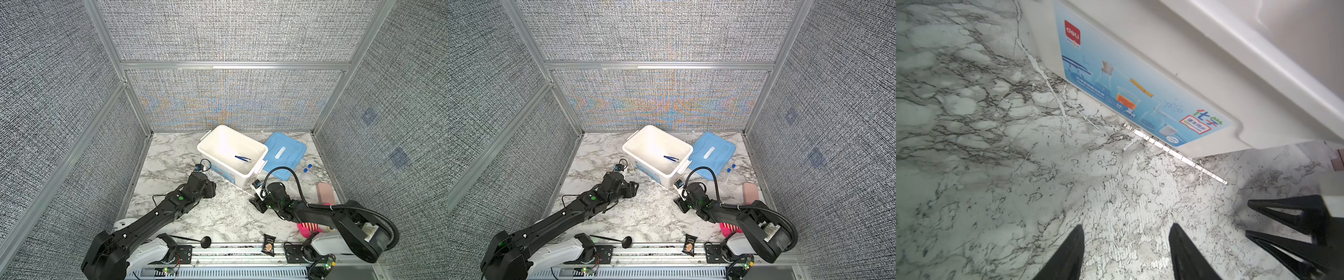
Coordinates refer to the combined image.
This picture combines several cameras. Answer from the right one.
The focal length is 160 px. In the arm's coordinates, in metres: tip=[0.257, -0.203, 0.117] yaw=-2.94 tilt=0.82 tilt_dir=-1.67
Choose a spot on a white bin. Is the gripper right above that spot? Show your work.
White bin: pixel (1187, 60)
Where the gripper would land: (1097, 215)
Offset right in the picture ≈ 0.038 m
Offset up in the picture ≈ 0.108 m
Picture right, in the arm's axes = (cos(yaw), sin(yaw)) = (cos(-2.94), sin(-2.94)) = (-0.980, -0.200)
Picture up, in the arm's axes = (-sin(yaw), cos(yaw)) = (0.200, -0.980)
Move = offset right × picture right + offset up × picture up = 0.038 × (-0.980, -0.200) + 0.108 × (0.200, -0.980) = (-0.016, -0.113) m
New position = tip + move = (0.257, -0.203) + (-0.016, -0.113) = (0.241, -0.316) m
Length of the move = √((-0.016)² + (-0.113)²) = 0.114 m
Lined up (within 0.02 m)? 0.114 ≥ 0.02, so no
